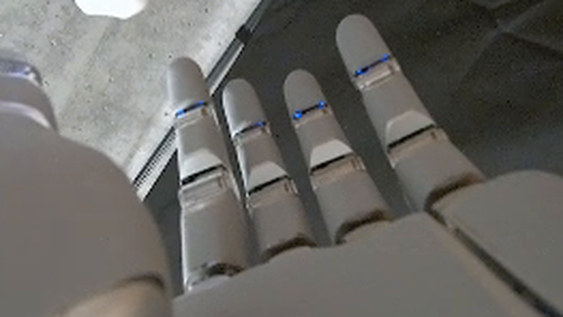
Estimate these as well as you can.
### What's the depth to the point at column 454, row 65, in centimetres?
about 59.9 cm

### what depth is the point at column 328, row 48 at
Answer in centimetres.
about 73.7 cm

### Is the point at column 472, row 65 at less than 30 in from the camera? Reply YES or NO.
YES

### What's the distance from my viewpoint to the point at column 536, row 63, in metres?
about 0.543 m

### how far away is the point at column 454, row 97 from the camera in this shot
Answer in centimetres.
about 59.0 cm

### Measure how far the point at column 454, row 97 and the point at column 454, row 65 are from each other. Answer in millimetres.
about 38 mm

